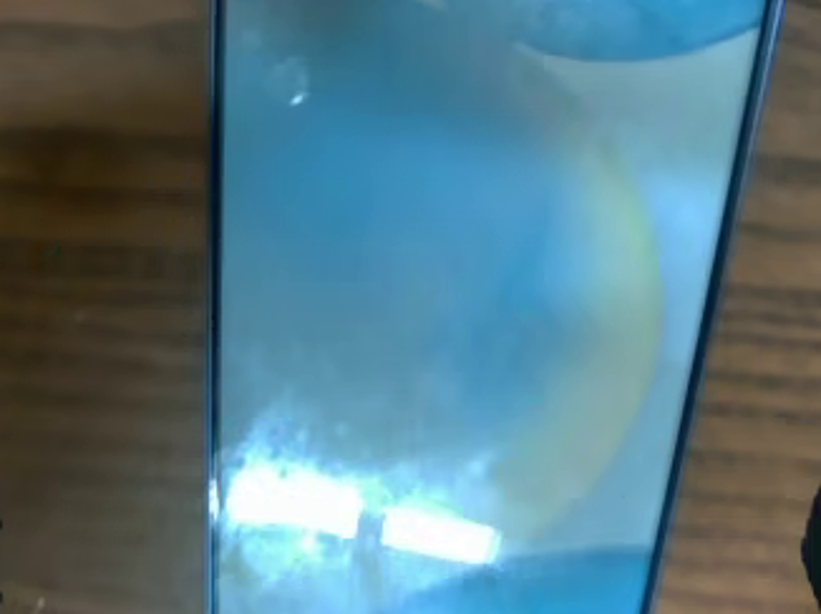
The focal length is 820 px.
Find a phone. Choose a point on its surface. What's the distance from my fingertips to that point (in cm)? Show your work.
Where the fingertips would meet: at (376, 517), depth ≈ 9.5 cm
Phone: at (497, 26), depth ≈ 10.8 cm
Ahead = object depth − fingertip depth = 10.8 − 9.5 = 1.3 cm
Right of the fingertips ≈ 1.6 cm
Down from the fingertips ≈ -6.0 cm
Distance = √(ahead² + right² + down²) = √(1.3² + 1.6² + (-6.0)²) = 6.3 cm
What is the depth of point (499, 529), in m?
0.132
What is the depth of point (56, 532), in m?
0.143
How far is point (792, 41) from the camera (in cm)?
11.8
